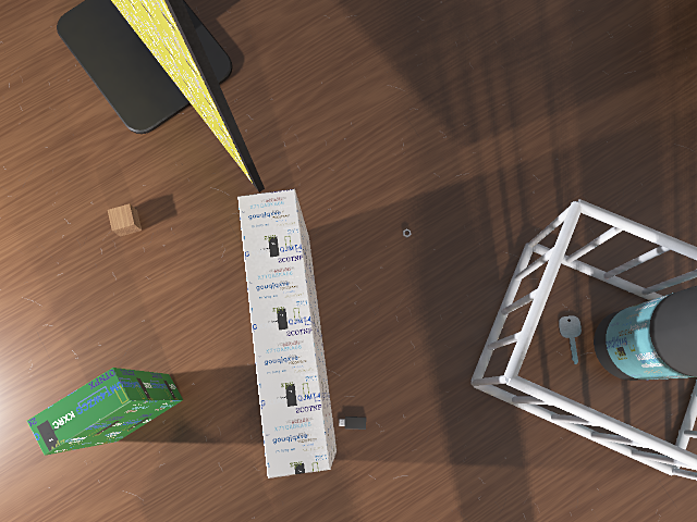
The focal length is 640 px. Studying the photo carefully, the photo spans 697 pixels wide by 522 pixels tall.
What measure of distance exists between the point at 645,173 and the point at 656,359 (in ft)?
0.989

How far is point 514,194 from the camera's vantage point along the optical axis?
0.840 metres

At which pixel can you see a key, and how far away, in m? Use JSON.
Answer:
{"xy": [571, 333], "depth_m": 0.797}

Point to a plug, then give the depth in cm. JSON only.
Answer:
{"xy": [353, 422], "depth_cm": 77.4}

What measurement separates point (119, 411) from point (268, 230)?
22.8cm

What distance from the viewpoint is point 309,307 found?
2.001 feet

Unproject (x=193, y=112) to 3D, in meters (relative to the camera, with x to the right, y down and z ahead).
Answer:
(-0.212, -0.203, 0.869)

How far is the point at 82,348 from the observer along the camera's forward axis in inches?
31.63

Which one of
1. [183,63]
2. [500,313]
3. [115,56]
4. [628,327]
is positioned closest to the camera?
[183,63]

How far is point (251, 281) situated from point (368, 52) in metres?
0.429

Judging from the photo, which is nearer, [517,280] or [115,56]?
[517,280]

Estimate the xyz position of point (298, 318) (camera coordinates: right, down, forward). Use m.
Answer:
(-0.047, 0.055, 0.607)

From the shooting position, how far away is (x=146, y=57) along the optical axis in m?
0.876

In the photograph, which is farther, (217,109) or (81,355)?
(81,355)

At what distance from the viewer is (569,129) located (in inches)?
33.76

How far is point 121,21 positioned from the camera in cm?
88.8

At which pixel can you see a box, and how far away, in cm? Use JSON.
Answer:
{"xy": [104, 410], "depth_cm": 60.3}

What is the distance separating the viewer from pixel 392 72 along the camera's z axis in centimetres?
87.8

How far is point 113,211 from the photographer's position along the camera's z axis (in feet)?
2.659

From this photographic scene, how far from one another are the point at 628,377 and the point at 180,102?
0.674 m
